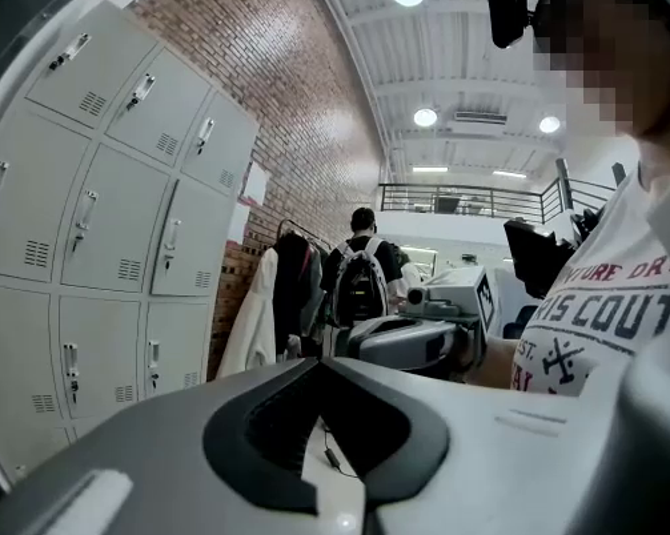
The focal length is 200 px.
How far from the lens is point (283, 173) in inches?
67.63

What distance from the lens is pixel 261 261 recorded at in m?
1.305

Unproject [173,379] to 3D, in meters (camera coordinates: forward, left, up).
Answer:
(0.602, 0.641, -0.465)

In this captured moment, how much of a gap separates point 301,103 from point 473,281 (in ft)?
8.037

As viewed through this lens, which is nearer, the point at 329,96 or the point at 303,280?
the point at 303,280

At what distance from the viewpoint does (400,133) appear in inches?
201.58

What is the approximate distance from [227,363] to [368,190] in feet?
13.843

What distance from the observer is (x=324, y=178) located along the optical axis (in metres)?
2.438

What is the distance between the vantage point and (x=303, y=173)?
6.587 ft

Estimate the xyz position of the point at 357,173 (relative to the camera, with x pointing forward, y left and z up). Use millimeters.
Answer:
(3550, -443, 1747)

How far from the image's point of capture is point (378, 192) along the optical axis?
201.45 inches

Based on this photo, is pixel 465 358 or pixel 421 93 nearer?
pixel 465 358

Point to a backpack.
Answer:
(357,280)

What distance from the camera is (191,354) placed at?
0.680m

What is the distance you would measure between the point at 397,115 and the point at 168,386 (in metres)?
6.446

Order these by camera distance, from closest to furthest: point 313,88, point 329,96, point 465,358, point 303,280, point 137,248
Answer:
point 465,358 → point 137,248 → point 303,280 → point 313,88 → point 329,96

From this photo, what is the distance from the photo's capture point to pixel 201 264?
2.311 feet

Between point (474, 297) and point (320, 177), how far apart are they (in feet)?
8.087
